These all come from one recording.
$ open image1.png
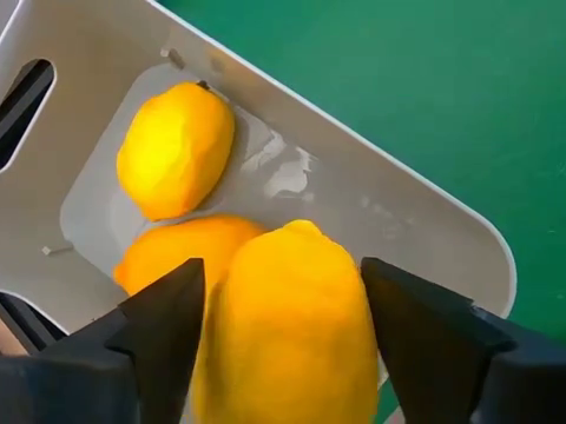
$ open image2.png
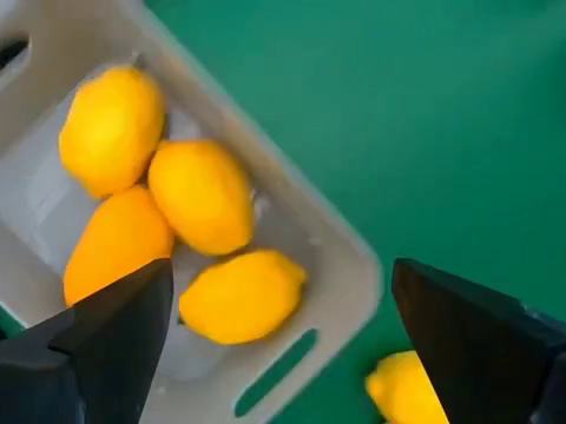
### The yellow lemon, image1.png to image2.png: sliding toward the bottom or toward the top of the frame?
toward the bottom

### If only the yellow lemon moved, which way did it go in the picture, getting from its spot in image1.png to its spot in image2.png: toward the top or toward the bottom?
toward the bottom

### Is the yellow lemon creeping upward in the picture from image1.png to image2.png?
no

